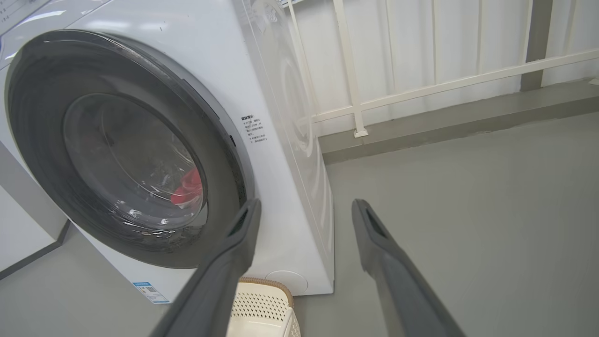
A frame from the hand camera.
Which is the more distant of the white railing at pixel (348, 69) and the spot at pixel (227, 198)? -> The white railing at pixel (348, 69) is the more distant one.
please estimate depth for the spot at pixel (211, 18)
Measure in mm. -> 297 mm or so.
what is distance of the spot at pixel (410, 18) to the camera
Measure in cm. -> 100 cm from the camera.
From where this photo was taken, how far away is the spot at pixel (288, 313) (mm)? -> That's 418 mm.
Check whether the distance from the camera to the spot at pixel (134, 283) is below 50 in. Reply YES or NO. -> YES
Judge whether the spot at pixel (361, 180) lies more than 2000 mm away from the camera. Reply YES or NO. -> NO
